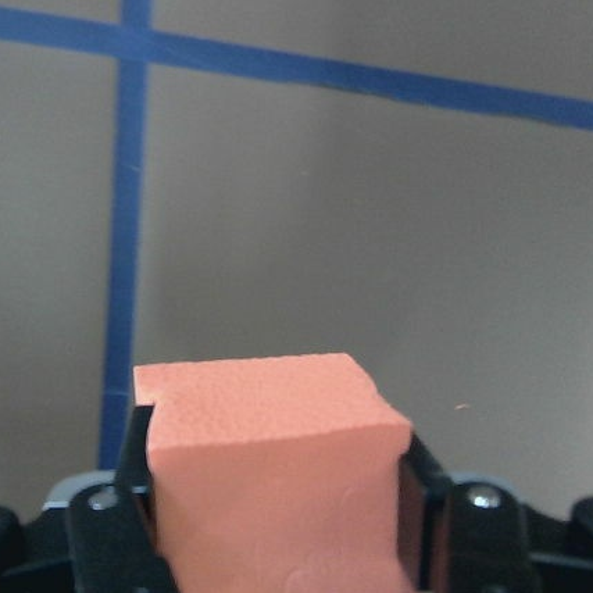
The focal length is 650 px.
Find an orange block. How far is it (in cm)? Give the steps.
Position in the image: (272, 453)
Endpoints: (156, 500), (396, 485)
Span in the image = sqrt((396 - 156)^2 + (500 - 485)^2) = 240 px
Real span ≈ 4.7 cm
Depth = focal length * real span / span in the image = 650 * 4.7 / 240 = 12.7 cm
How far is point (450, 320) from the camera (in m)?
0.22
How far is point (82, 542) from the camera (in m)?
0.10
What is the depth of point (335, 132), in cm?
20.6
